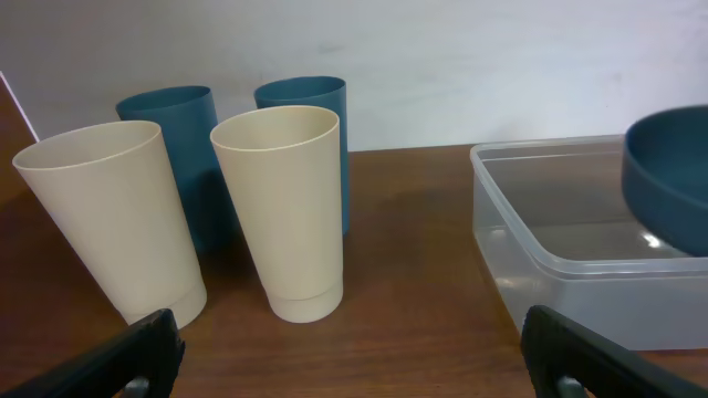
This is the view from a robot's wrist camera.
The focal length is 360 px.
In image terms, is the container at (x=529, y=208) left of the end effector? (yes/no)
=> No.
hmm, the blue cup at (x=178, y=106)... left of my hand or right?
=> left
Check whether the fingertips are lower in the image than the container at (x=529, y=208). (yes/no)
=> Yes.
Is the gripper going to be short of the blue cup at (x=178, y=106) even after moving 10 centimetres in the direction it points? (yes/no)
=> Yes.
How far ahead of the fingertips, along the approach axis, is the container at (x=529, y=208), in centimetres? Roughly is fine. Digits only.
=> 27
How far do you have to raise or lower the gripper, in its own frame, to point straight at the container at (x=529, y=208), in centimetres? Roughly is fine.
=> 11 down
